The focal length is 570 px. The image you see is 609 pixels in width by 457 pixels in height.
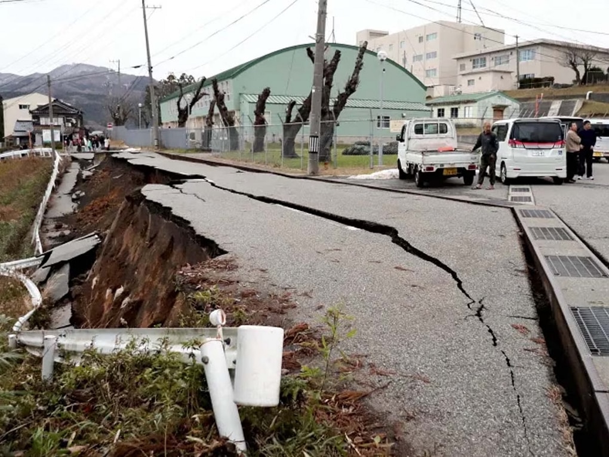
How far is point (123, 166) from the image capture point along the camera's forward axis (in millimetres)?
31016

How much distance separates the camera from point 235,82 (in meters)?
49.6

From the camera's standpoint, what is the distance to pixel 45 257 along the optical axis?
13.2 meters

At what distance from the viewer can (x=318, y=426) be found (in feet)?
9.19

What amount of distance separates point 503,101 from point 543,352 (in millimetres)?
51795

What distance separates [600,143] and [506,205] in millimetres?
17174

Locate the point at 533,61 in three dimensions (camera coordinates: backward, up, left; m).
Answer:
(-70.56, 20.57, -28.27)

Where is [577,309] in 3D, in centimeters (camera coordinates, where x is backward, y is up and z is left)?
(-500, -71, -239)

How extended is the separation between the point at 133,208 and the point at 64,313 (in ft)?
14.8

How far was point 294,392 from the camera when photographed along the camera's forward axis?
9.78ft

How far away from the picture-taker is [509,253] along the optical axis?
7.21 meters

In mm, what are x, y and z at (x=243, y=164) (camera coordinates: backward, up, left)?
(-27781, 3106, 2975)

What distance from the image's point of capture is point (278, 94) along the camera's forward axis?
5066cm

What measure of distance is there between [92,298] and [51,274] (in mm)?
1978

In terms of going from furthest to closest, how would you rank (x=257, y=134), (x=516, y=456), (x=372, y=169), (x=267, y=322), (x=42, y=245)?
(x=257, y=134) > (x=372, y=169) > (x=42, y=245) > (x=267, y=322) > (x=516, y=456)

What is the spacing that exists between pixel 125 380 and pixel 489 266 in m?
4.51

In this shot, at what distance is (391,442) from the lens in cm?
289

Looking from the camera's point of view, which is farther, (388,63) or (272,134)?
(388,63)

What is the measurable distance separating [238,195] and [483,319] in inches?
406

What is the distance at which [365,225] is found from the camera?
9508 millimetres

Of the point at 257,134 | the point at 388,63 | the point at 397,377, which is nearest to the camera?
the point at 397,377

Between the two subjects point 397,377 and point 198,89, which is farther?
point 198,89

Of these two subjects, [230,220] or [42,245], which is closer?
[230,220]
